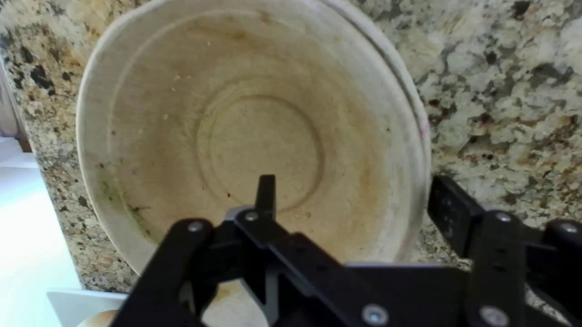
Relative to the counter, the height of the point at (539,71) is 0.00 m.
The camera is 0.23 m above the counter.
